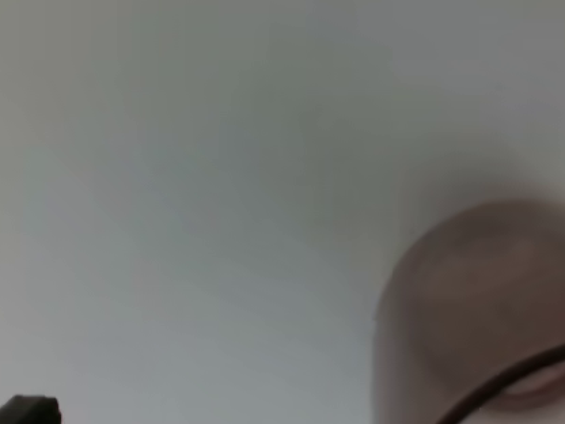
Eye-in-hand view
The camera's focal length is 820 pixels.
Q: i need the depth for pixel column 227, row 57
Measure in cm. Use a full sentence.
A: Seen from the camera, pixel column 227, row 57 lies at a depth of 19 cm.
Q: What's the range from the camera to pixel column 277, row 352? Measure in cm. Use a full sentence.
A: From where the picture was taken, pixel column 277, row 352 is about 20 cm away.
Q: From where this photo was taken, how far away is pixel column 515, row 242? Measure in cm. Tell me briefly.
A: The depth at pixel column 515, row 242 is 19 cm.
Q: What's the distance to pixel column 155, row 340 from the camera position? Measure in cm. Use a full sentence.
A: As far as I can tell, pixel column 155, row 340 is 21 cm from the camera.
